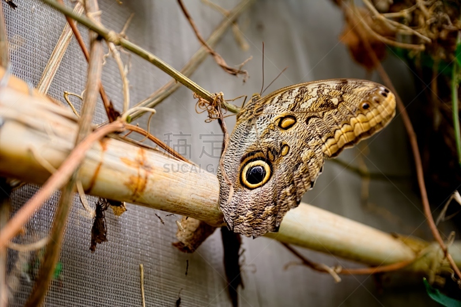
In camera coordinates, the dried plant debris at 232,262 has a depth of 239 mm.
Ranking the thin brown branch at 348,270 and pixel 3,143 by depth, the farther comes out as the thin brown branch at 348,270.
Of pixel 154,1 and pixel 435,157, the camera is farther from pixel 435,157.
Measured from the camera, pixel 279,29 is 357 mm away.
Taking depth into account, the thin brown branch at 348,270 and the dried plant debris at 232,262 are 64 mm apart.
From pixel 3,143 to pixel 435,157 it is 279 mm.
